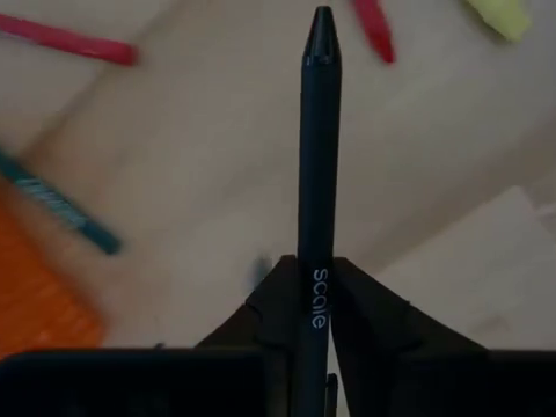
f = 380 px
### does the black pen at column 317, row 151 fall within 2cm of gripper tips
No.

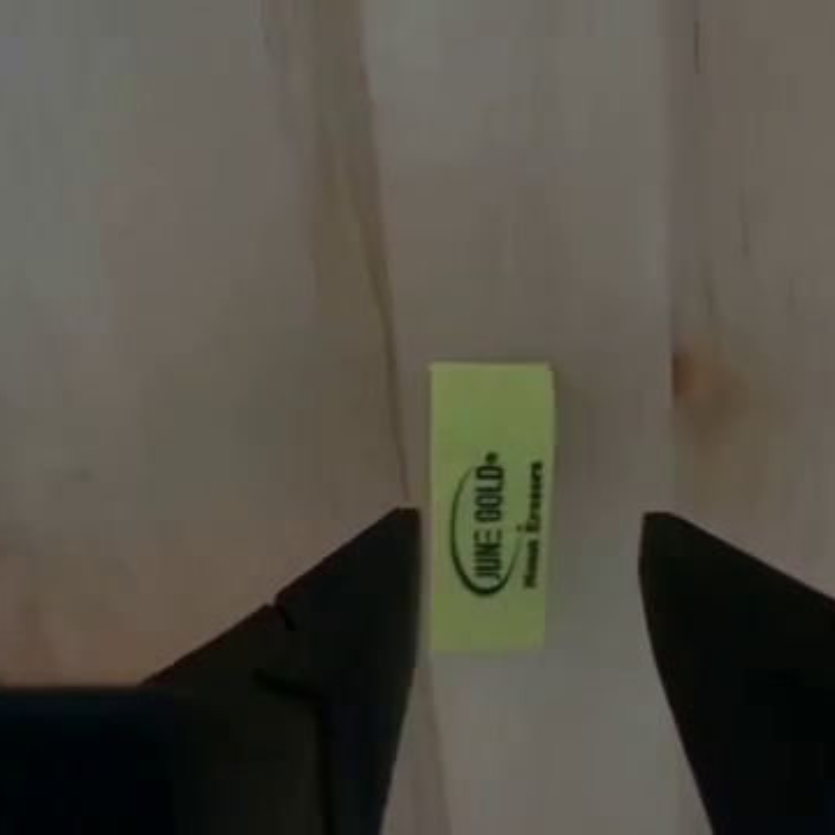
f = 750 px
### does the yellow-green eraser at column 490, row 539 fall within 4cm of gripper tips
Yes.

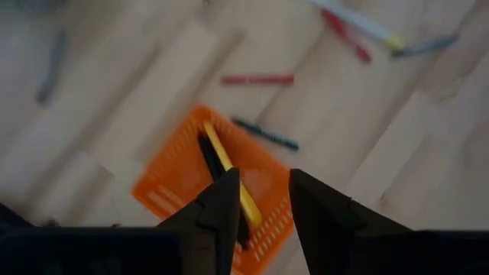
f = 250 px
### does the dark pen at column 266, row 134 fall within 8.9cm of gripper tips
No.

